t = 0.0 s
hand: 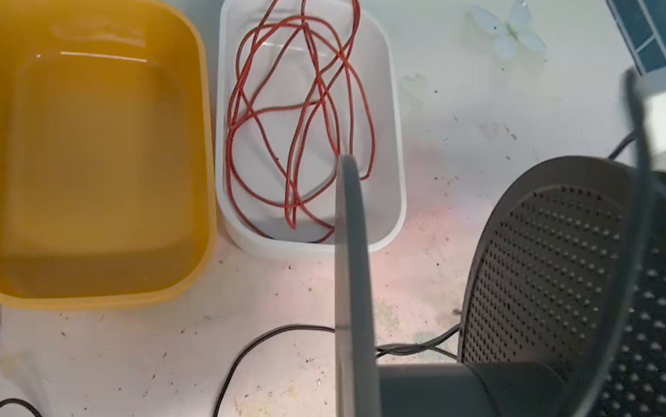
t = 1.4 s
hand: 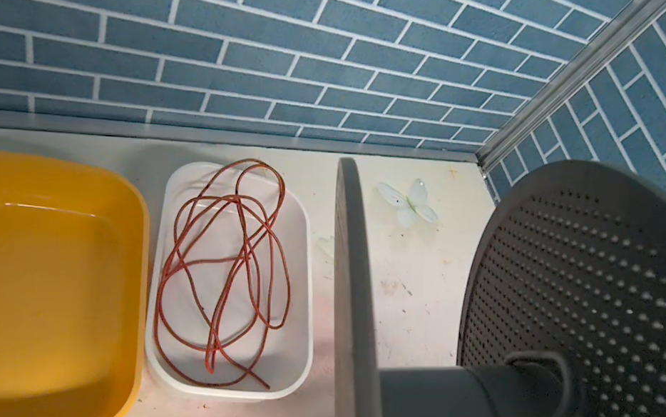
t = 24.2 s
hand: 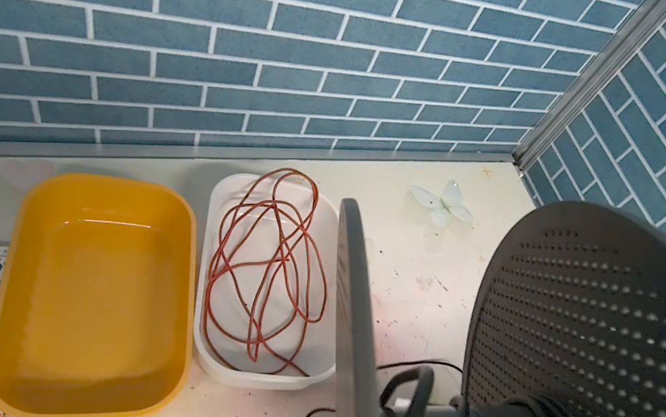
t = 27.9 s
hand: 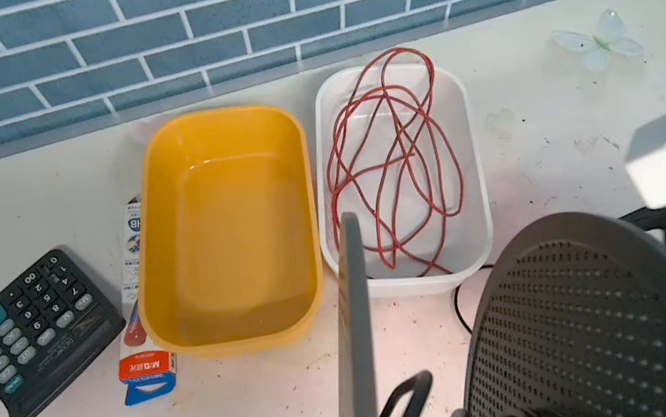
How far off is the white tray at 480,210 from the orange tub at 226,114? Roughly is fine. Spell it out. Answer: Twenty-eight centimetres.
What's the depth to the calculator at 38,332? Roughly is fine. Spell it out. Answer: Forty-seven centimetres.
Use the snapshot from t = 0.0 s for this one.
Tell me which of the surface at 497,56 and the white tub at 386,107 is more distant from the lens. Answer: The surface at 497,56.
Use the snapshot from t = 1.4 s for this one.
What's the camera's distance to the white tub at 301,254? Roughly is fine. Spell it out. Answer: Fifty-seven centimetres.
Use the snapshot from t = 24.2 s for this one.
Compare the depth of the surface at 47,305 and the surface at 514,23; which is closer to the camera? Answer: The surface at 47,305.
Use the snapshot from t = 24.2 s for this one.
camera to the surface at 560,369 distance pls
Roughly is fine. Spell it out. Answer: Thirteen centimetres.
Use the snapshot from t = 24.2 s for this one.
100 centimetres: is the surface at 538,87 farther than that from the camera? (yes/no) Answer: No.
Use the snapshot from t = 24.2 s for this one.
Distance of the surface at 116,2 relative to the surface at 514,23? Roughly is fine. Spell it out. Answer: Fifty-two centimetres.
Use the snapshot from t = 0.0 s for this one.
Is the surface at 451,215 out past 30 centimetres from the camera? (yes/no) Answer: Yes.
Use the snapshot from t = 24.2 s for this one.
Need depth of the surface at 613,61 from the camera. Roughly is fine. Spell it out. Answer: Eighty centimetres.
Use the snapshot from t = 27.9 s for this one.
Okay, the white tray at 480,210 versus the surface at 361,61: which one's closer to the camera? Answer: The white tray at 480,210.
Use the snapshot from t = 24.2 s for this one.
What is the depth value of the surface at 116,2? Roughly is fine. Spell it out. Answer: Fifty-three centimetres.
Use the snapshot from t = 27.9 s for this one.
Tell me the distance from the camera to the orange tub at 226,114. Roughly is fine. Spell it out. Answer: Fifty-three centimetres.
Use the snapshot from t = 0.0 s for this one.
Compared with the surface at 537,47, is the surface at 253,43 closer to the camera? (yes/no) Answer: Yes.
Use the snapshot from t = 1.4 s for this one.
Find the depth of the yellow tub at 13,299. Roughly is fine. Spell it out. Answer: Forty-six centimetres.
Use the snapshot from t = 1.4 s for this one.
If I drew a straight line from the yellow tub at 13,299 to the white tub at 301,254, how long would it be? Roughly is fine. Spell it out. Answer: Twenty-eight centimetres.
